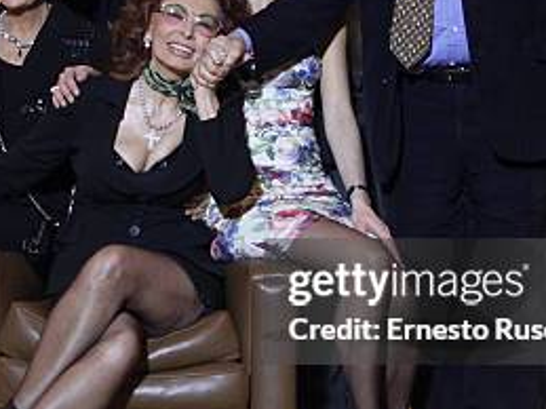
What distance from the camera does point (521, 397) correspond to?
3840mm

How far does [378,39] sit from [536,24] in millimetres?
349

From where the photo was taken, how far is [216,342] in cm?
361

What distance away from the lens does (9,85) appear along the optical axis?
393cm

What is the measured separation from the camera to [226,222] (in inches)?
150

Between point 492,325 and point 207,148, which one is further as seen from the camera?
point 492,325

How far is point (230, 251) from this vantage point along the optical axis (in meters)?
3.79

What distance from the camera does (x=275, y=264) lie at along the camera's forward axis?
3.66 metres

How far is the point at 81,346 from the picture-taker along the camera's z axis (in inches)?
135

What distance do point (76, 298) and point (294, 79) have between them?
811mm

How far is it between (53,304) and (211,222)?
1.41 ft

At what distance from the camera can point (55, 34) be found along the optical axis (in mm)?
3955

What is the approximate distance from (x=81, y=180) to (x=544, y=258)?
1.13m

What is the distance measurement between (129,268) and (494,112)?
0.87 meters

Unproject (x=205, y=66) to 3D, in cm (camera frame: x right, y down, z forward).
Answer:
(-15, -30, 368)

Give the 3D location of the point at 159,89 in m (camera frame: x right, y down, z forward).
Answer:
(-0.26, -0.26, 3.77)

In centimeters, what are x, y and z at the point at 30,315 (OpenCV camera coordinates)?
(-52, 24, 360)

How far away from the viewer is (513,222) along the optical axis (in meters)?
3.79

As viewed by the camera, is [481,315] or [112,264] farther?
[481,315]

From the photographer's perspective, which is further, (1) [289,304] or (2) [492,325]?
(2) [492,325]

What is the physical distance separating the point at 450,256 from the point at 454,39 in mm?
535
